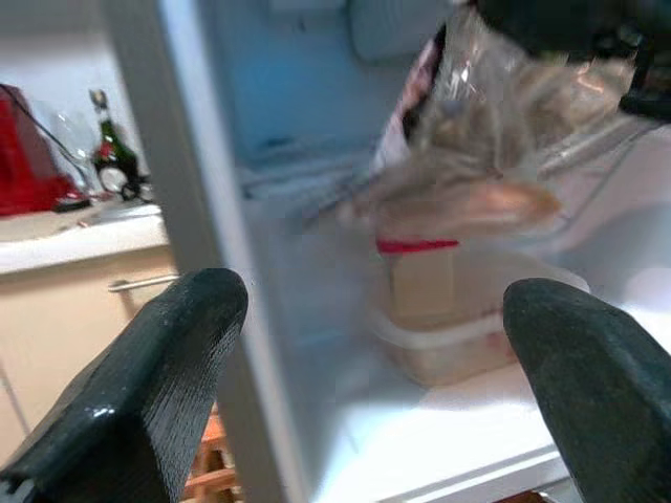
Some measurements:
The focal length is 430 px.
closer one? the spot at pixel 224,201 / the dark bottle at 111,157 The spot at pixel 224,201
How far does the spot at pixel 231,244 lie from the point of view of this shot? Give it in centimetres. 19.6 centimetres
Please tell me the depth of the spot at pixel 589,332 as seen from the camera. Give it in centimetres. 7.0 centimetres
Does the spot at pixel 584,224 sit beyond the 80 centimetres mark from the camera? No
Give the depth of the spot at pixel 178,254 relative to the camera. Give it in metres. 0.188 metres
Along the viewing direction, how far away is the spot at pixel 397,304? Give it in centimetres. 36.0 centimetres
